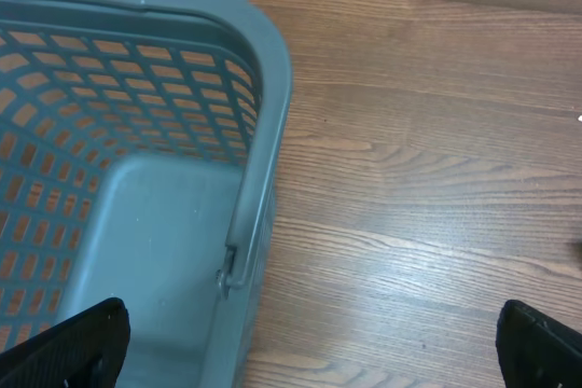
Prompt: Quick sanity check: is the grey basket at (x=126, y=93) closer than 500 millimetres to the end effector tips?
(a) No
(b) Yes
Response: b

